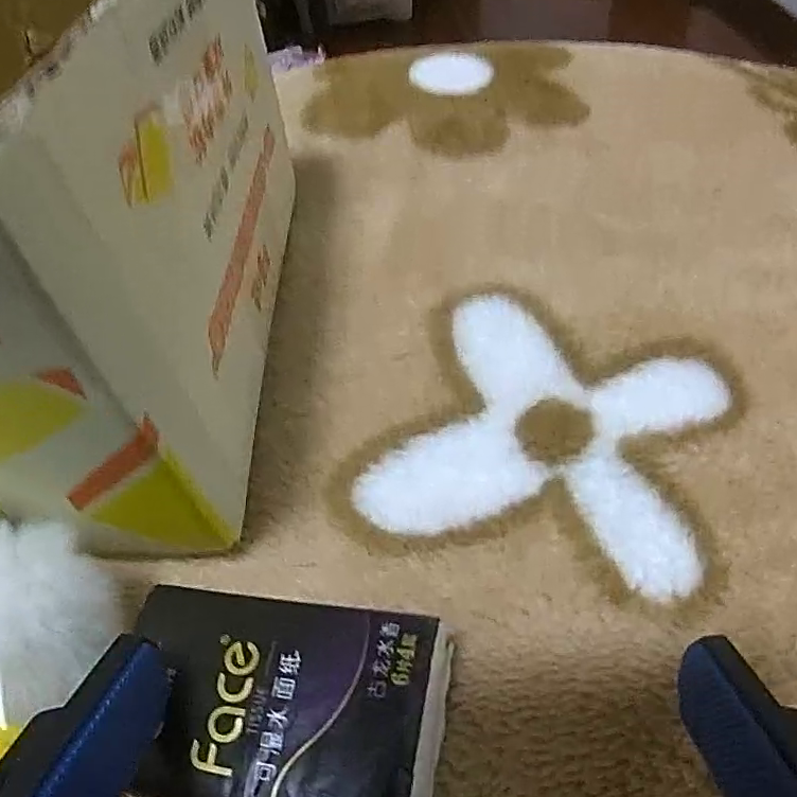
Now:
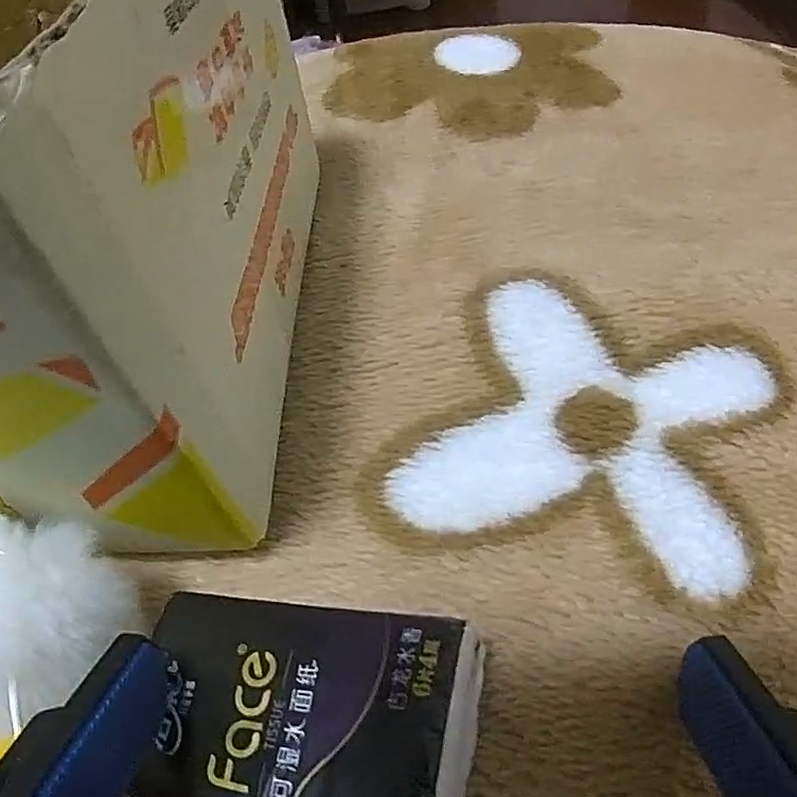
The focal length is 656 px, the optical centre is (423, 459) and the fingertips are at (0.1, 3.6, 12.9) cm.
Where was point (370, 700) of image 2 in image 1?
[351, 689]
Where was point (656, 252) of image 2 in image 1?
[620, 268]
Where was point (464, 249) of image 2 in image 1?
[434, 265]
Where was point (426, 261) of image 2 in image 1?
[397, 276]
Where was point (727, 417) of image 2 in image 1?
[682, 426]
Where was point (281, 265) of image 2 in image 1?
[257, 280]
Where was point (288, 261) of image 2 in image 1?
[264, 276]
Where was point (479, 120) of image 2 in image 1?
[452, 138]
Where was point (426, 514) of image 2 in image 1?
[393, 517]
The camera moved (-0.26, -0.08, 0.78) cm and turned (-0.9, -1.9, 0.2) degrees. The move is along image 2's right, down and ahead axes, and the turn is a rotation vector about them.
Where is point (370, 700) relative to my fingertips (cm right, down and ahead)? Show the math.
Match in image 1: (351, 689)
Lens distortion: small
Corrected for the turn = (351, 689) rotated by (0.9, 1.9, -0.2) degrees = (374, 677)
Parallax in y = 677 - 700 = -23 px
Pixels from centre = 677 - 459 = 218 px
Depth = (focal length * move down - pixels from centre * move ahead) / parallax = (656 * (-0.08) - 218 * 0.78) / (-23) = (-52.48 - 170.04) / (-23) = -222.52 / (-23) = 9.7 cm
Right of the camera: about -0.8 cm
Down from the camera: about 3.7 cm
From the fingertips = (right, down, depth) - fingertips = (-0.8, 3.7, 9.7) - (0.1, 3.6, 12.9) = (-0.9, 0.1, -3.2) cm
Between the fingers? maybe
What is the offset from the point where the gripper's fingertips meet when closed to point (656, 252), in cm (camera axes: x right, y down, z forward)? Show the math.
Match in image 1: (620, 268)
Lens distortion: too large to triangulate
Estimated depth: about 16.8 cm
Right of the camera: about 6.5 cm
Down from the camera: about -5.8 cm
From the fingertips = (right, down, depth) - fingertips = (6.5, -5.8, 16.8) - (0.1, 3.6, 12.9) = (6.4, -9.4, 3.9) cm
Between the fingers? no
